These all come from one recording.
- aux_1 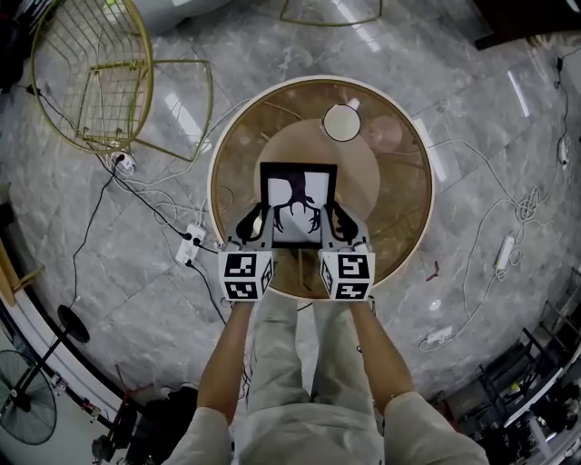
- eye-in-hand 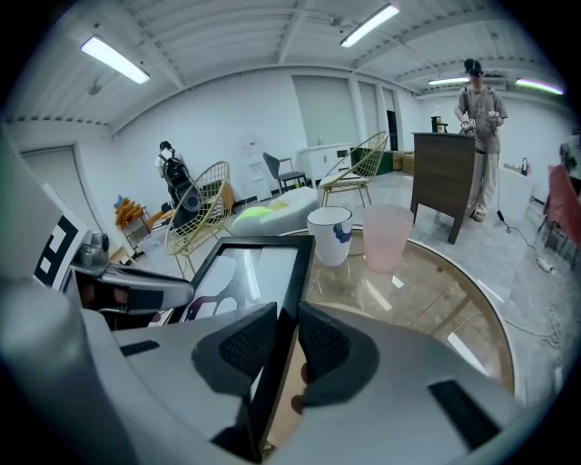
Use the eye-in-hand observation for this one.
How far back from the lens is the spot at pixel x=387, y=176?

~8.2 ft.

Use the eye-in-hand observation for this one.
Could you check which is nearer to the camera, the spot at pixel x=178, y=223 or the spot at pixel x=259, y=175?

The spot at pixel x=178, y=223.

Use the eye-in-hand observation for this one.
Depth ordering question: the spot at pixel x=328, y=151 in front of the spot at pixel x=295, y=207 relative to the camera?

No.

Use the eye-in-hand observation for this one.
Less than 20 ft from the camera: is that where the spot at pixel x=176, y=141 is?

Yes.

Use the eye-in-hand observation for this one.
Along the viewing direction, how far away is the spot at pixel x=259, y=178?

~8.0 ft.

